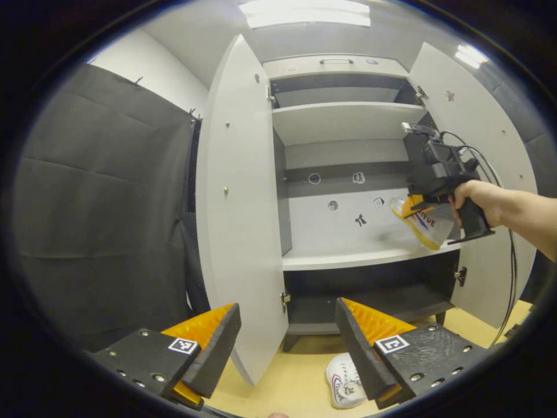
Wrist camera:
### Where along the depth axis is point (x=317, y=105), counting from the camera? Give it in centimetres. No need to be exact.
48 centimetres

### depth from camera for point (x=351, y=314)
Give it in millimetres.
104 millimetres

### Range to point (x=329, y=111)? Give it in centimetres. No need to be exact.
49 centimetres

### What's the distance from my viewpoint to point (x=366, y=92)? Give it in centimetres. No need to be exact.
52 centimetres

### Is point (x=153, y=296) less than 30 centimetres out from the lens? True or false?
false

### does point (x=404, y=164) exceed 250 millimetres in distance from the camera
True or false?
true

